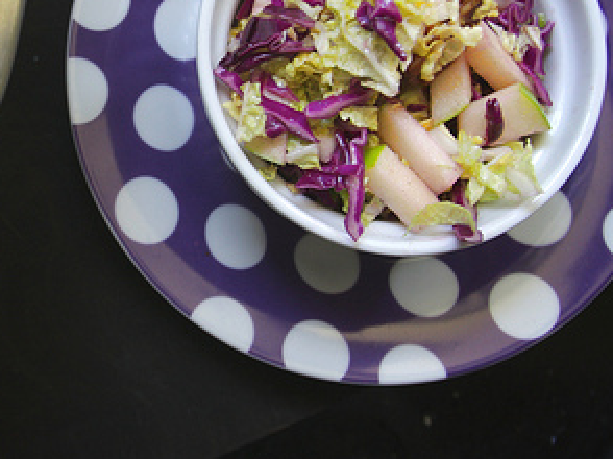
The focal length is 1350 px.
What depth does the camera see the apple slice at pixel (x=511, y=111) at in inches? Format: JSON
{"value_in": 17.8}
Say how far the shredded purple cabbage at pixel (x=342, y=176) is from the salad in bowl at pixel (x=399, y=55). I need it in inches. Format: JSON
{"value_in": 1.8}
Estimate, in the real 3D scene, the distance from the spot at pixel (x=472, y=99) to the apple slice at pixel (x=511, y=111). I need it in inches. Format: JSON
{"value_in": 0.6}
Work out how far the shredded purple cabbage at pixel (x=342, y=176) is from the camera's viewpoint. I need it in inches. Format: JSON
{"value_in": 17.7}
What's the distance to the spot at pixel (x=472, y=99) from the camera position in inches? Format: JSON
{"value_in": 18.2}
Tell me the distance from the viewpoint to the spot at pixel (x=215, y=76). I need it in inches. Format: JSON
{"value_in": 17.7}
